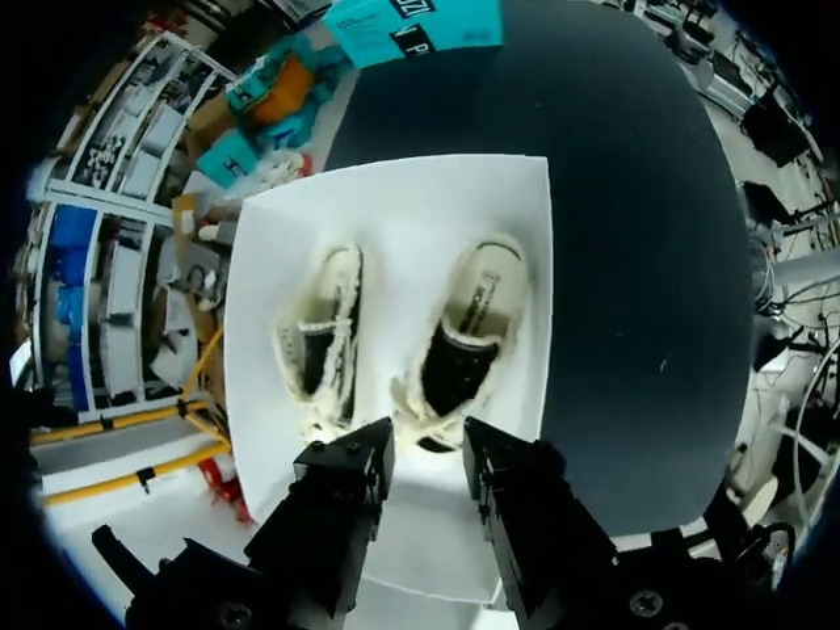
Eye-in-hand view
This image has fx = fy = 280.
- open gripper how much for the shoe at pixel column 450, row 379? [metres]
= 0.070
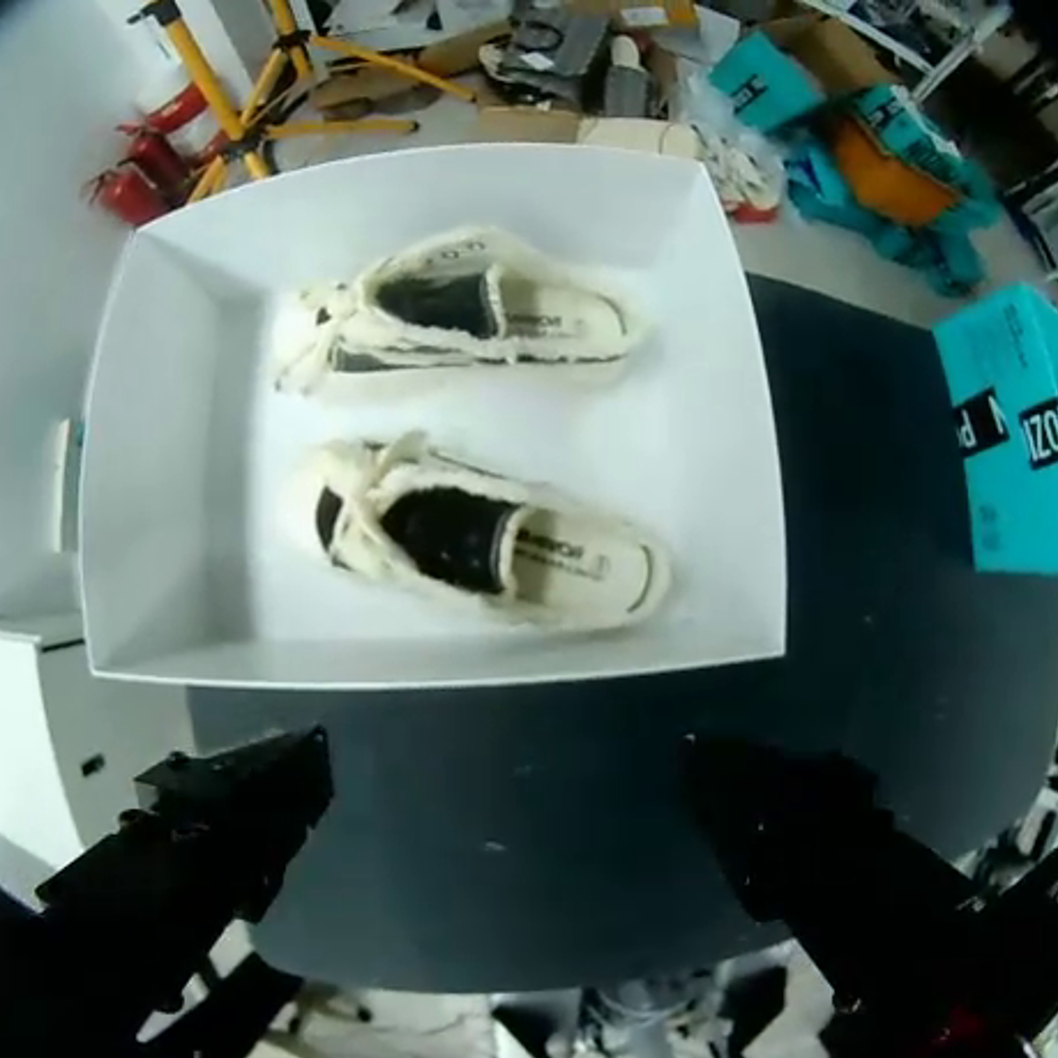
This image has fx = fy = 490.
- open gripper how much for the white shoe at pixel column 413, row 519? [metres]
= 0.075
